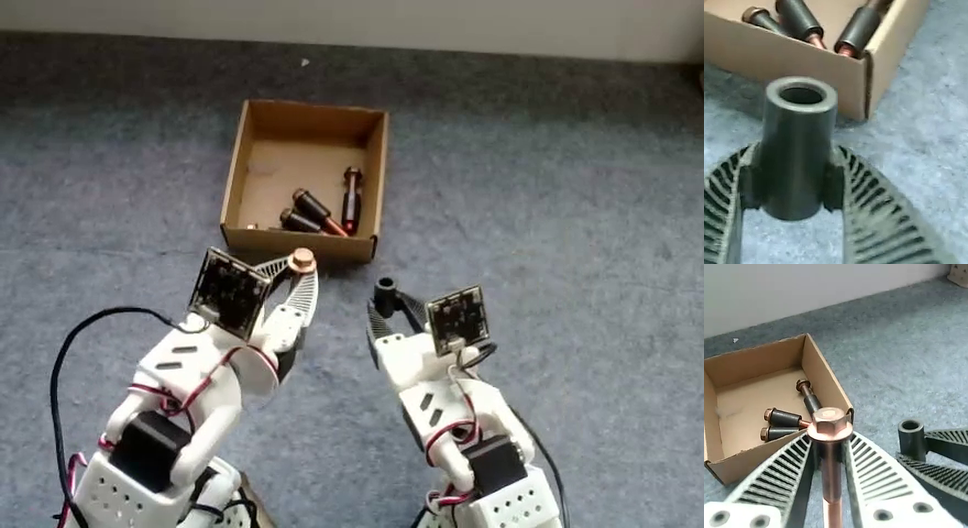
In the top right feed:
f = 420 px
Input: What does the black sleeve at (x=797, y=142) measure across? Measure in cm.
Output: 1.8 cm
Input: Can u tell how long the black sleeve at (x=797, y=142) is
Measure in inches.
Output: 1.5 in
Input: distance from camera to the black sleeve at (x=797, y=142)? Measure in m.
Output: 0.100 m
